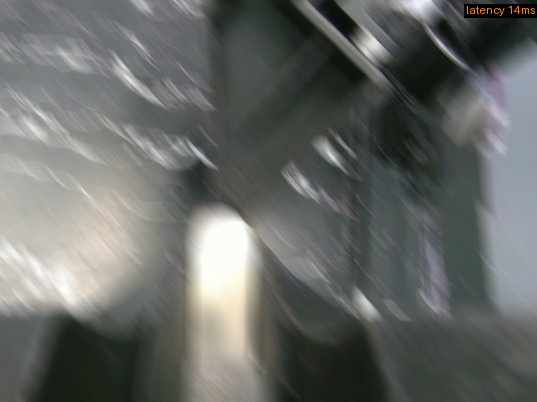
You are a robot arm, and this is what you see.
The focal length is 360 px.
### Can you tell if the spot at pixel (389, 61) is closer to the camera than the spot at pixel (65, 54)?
No

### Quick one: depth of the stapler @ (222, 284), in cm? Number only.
12

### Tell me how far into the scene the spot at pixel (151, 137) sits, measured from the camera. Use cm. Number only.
26

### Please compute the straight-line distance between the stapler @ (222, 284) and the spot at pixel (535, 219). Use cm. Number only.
37

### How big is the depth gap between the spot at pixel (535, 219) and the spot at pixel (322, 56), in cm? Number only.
24

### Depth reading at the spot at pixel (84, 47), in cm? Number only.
27

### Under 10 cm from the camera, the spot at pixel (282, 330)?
Yes

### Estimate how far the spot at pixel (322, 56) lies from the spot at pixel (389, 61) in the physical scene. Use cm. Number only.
27

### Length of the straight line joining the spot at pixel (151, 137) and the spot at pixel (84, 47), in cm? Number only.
9

